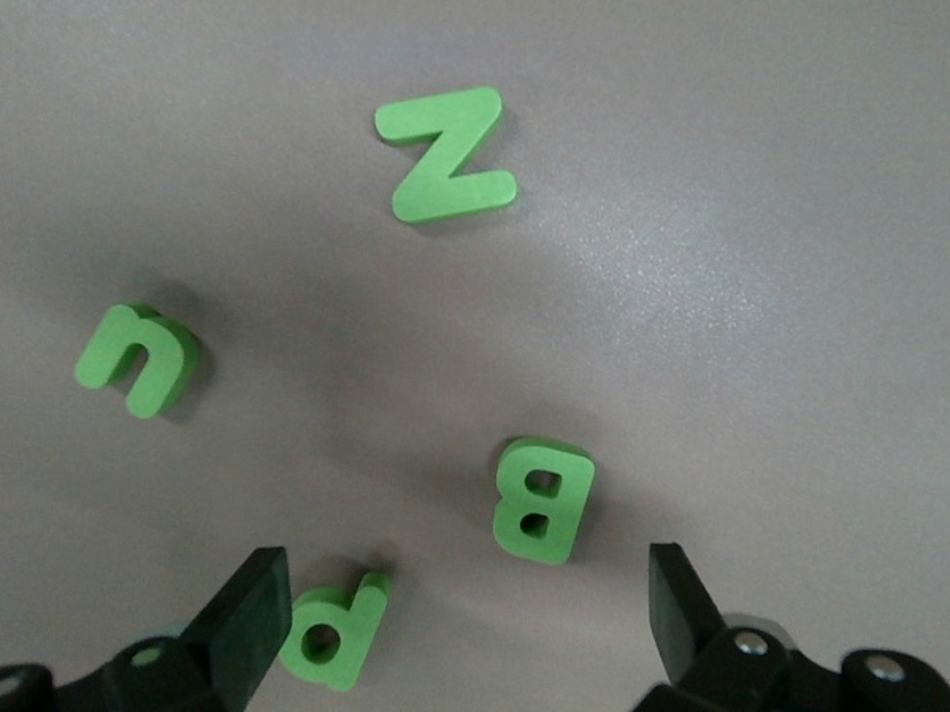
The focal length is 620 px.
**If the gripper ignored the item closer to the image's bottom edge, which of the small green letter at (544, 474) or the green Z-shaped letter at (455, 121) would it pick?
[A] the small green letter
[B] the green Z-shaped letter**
B

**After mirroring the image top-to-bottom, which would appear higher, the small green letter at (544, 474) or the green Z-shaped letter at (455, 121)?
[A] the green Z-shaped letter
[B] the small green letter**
B

